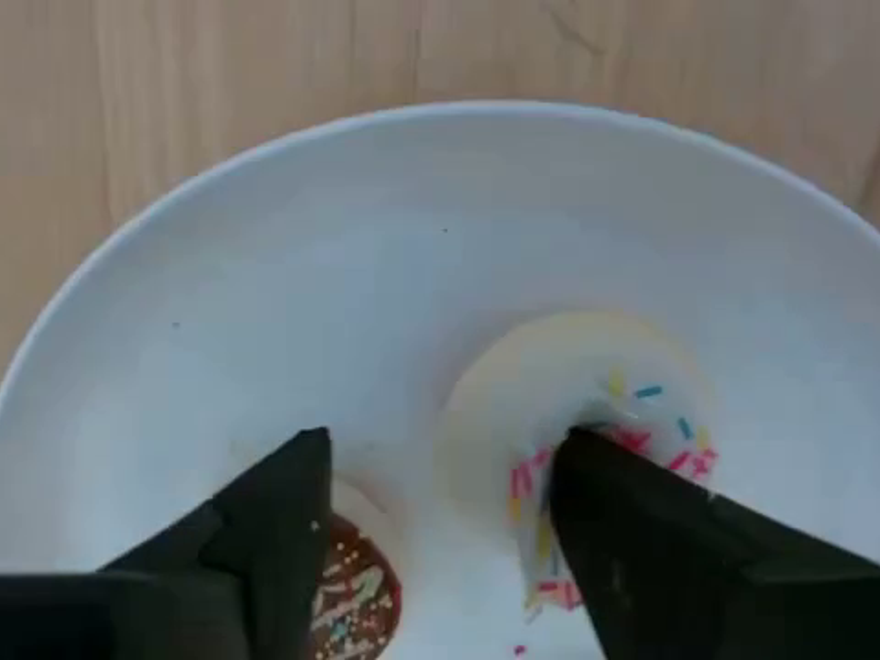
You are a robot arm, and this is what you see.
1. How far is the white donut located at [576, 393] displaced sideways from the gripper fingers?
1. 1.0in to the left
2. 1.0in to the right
2
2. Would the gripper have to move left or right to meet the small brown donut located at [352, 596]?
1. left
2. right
1
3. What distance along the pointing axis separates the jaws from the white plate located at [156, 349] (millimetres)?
15mm
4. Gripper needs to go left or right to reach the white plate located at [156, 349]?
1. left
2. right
1
